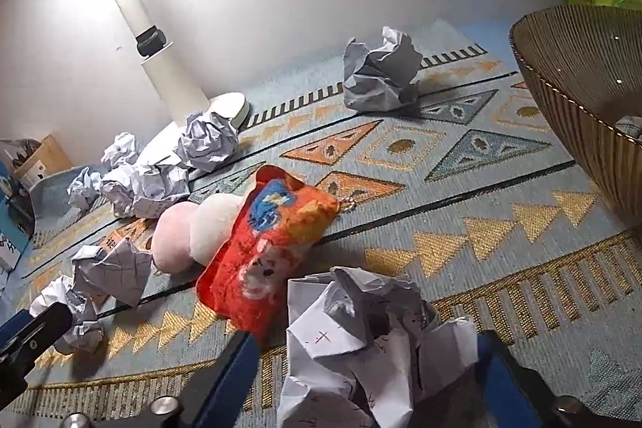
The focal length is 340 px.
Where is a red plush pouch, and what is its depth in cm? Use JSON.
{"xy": [282, 217], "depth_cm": 14.8}
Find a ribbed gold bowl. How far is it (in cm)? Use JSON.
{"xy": [592, 64], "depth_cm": 18.2}
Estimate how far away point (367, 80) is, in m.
0.233
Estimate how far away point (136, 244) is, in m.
0.255
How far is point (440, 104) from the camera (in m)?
0.251
